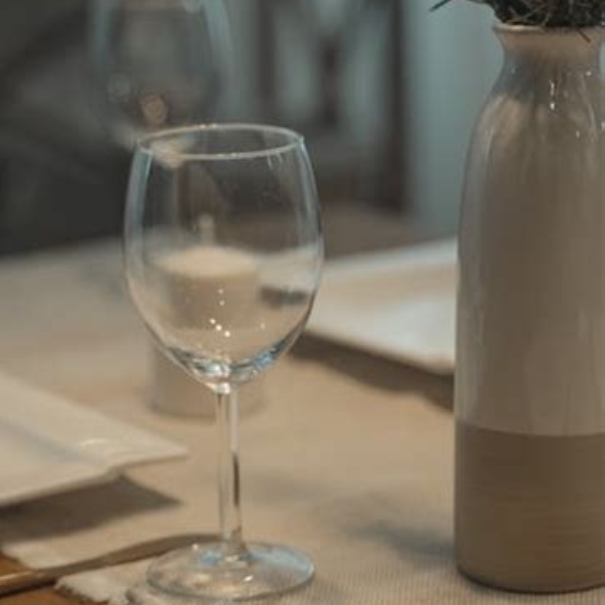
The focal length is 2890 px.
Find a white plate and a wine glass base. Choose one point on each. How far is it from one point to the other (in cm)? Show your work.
White plate: at (392, 304), depth: about 153.6 cm
Wine glass base: at (230, 572), depth: about 113.7 cm
Gap across the image: about 12.8 cm
Depth gap = 153.6 - 113.7 = 39.9 cm
Distance = sqrt(gap across the image^2 + depth gap^2) = sqrt(12.8^2 + 39.9^2) = 41.9 cm
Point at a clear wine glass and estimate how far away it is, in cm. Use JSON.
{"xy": [225, 305], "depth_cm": 110.0}
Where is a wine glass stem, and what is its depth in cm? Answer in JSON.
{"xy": [230, 473], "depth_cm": 113.4}
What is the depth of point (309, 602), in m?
1.12
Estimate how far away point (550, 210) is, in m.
1.08
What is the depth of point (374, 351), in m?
1.40
